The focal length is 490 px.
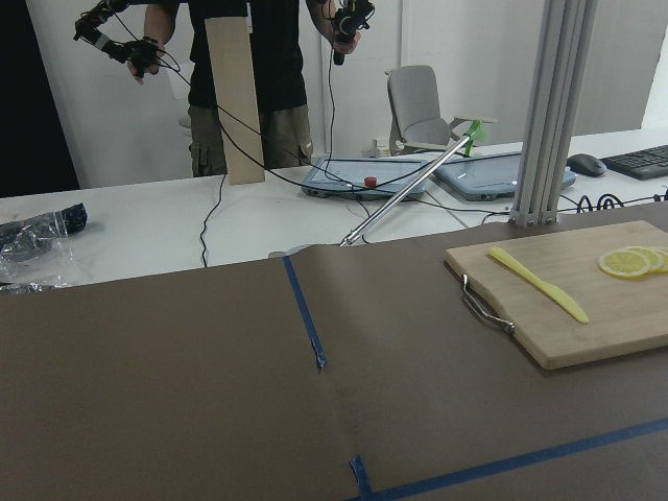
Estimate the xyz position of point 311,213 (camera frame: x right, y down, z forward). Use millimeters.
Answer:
(-51, -90, 1090)

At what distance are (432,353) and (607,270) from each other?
26.9cm

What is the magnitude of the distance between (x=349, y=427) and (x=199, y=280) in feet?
1.051

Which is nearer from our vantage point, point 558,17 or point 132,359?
point 132,359

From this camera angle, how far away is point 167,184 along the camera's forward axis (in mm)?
1281

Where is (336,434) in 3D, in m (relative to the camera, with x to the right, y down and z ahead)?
(0.002, 0.159, 0.425)

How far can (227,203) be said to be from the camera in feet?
3.810

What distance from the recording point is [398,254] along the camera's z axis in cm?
70.1

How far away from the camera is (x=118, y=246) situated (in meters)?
0.978

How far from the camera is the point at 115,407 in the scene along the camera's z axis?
45.9 cm

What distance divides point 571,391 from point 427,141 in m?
1.813

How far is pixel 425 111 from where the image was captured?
2.160 meters

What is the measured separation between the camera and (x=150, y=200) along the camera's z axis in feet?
3.884

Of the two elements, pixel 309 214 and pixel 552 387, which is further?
pixel 309 214

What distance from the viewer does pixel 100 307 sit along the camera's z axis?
23.88 inches

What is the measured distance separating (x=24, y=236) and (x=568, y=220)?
95.6cm

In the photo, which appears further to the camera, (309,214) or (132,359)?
(309,214)

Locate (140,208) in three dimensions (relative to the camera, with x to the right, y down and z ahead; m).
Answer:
(-0.458, -0.107, 1.147)

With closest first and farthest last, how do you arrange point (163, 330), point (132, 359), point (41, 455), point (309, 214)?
point (41, 455), point (132, 359), point (163, 330), point (309, 214)

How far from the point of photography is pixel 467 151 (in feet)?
4.315

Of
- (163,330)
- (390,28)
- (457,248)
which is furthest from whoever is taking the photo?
(390,28)

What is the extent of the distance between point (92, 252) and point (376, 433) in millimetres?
763

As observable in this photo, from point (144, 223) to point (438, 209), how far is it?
653 millimetres
